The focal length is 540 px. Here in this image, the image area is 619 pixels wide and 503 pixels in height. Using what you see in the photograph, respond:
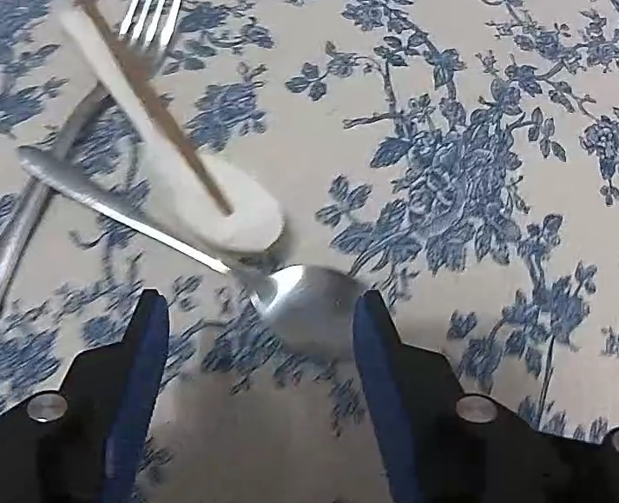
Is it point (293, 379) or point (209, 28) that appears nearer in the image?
point (293, 379)

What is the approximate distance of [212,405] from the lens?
15.8 centimetres

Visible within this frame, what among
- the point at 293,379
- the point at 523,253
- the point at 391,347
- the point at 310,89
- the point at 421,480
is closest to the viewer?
the point at 421,480

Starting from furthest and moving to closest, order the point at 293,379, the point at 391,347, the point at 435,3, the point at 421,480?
the point at 435,3, the point at 293,379, the point at 391,347, the point at 421,480

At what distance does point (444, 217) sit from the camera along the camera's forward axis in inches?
7.59

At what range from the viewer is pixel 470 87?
221 mm

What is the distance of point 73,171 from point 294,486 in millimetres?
134

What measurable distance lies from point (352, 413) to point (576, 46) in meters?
0.218

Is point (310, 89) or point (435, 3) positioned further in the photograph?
point (435, 3)

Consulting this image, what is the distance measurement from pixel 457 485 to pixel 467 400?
0.019m

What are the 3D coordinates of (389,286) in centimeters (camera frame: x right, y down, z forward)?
(2.7, 1.2, 18.0)

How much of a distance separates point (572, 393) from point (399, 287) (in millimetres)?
75

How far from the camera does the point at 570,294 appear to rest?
7.25 inches

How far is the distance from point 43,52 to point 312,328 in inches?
6.77

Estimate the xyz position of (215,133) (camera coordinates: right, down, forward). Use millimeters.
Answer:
(-36, -45, 199)

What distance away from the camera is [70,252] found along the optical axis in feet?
0.566

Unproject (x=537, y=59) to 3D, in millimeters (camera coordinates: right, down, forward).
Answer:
(115, -91, 236)

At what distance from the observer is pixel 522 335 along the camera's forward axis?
176mm

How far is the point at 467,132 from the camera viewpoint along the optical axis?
0.694 feet

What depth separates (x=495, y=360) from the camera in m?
0.171

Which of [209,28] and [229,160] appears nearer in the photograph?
[229,160]

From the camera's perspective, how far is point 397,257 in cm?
18.5

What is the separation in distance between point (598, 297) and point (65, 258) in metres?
0.196
